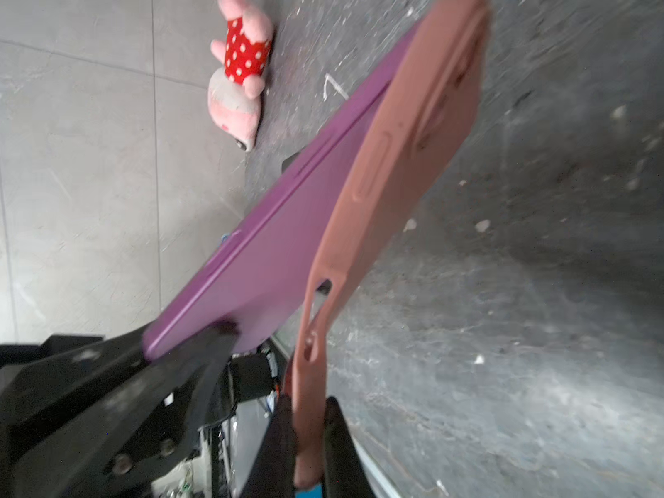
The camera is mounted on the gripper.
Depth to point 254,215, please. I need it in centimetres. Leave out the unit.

7.8

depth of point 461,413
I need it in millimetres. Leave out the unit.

177

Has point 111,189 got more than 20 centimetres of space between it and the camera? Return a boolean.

true

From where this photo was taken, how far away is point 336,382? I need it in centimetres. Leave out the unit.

29.6

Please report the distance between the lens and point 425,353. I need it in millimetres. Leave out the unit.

198

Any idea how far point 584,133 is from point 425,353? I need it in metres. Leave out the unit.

0.140

